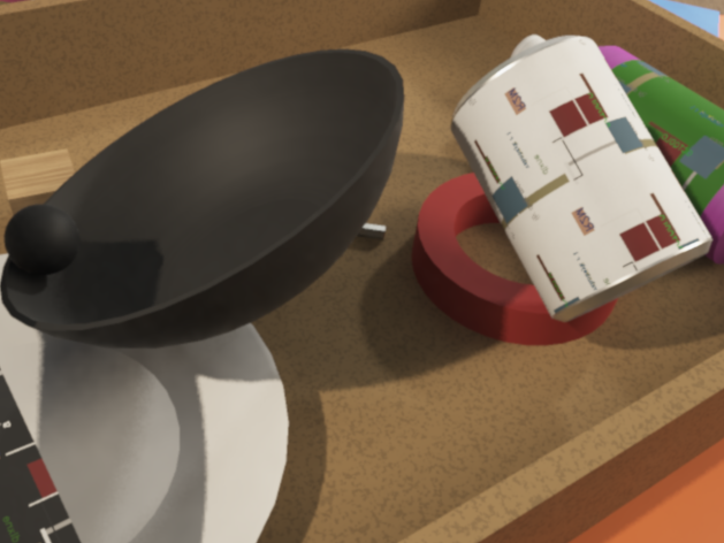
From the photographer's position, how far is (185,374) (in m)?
0.329

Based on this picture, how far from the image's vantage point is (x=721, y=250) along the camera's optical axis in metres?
0.414

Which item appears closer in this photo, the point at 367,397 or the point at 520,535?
the point at 520,535

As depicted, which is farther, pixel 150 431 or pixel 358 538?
pixel 150 431

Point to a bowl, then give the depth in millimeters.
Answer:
(220, 204), 378 millimeters

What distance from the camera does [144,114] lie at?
48.8 cm

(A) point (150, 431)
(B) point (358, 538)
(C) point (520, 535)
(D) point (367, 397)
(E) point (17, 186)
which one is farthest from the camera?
(E) point (17, 186)

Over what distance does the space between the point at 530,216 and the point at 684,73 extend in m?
0.253

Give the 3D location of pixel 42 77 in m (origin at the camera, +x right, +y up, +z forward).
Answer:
(-0.200, 0.121, 0.456)

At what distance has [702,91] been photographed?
491 millimetres

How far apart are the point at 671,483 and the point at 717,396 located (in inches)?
2.84

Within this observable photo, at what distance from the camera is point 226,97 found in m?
0.383

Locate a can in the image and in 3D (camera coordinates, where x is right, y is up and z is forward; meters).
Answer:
(576, 177), at (0.087, 0.038, 0.305)

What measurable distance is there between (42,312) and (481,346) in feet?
0.676

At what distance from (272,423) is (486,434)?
9.9 cm

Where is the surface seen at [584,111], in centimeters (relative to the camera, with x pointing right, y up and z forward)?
(9.2, 6.6, 30.9)

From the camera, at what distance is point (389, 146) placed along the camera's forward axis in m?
0.264

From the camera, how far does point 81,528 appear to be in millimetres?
277

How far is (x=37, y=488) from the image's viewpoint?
0.729 ft
